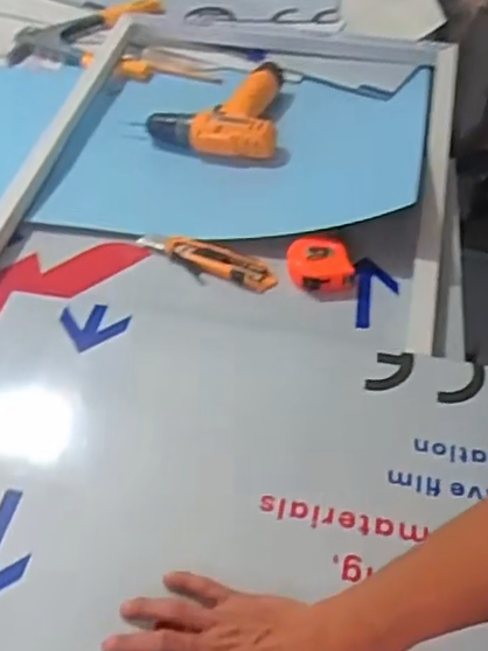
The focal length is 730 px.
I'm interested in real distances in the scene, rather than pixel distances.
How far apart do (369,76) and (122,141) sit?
403mm

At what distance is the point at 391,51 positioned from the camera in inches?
46.84

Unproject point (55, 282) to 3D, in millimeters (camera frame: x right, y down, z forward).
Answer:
(-233, -53, 886)

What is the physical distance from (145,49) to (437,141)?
1.821 ft

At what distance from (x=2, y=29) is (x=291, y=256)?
3.169 ft

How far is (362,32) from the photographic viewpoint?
4.002 feet

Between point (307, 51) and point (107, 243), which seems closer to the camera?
point (107, 243)

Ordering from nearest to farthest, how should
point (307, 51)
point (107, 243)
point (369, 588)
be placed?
point (369, 588) → point (107, 243) → point (307, 51)

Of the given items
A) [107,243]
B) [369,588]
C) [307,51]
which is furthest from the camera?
[307,51]

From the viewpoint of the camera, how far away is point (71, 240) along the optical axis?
937 millimetres

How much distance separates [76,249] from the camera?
0.940m

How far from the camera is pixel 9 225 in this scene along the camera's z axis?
0.935 meters

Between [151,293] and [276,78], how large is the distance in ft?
1.356

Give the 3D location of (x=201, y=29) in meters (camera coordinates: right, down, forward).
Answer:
(-0.075, -0.515, 1.262)

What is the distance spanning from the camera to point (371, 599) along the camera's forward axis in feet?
1.658

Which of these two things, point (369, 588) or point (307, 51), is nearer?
point (369, 588)

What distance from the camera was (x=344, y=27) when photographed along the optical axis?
4.032 ft

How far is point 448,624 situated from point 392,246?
500mm

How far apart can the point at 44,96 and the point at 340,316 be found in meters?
0.804

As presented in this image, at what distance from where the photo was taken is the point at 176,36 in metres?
1.252

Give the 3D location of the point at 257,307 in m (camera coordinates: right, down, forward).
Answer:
(0.015, -0.022, 0.874)

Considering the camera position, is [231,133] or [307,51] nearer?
[231,133]

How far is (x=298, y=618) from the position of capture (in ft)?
1.807
